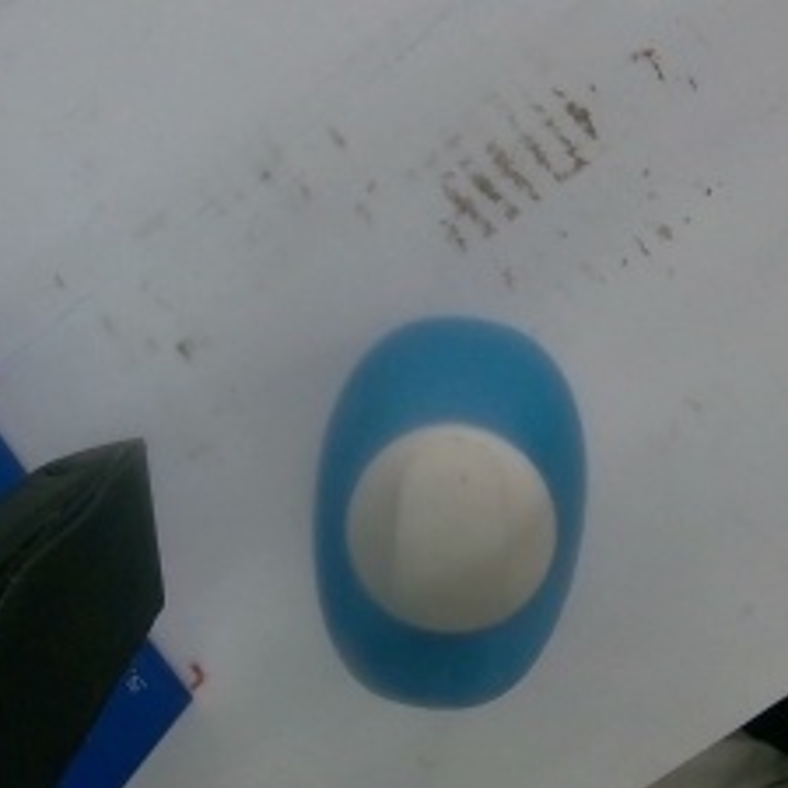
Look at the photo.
Edge to edge, the white cap spans 3 centimetres.
